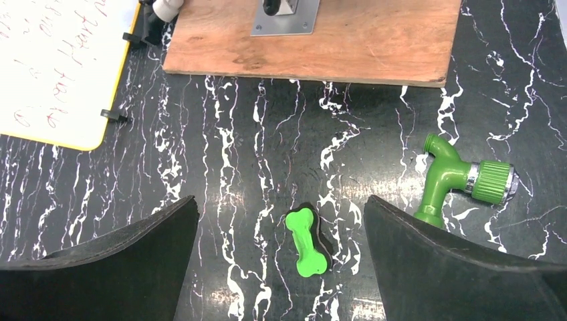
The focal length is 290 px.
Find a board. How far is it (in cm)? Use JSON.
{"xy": [378, 41], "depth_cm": 34.6}
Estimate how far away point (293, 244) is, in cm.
35.4
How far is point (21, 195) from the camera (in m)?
0.638
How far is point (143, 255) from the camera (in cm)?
9.1
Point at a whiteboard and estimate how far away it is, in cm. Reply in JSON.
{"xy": [63, 47], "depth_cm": 49.8}
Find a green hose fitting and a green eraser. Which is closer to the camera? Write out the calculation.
Green hose fitting: at (487, 180), depth ≈ 25.5 cm
Green eraser: at (301, 219), depth ≈ 33.0 cm
Depths: 25.5 < 33.0
Closer to the camera: green hose fitting
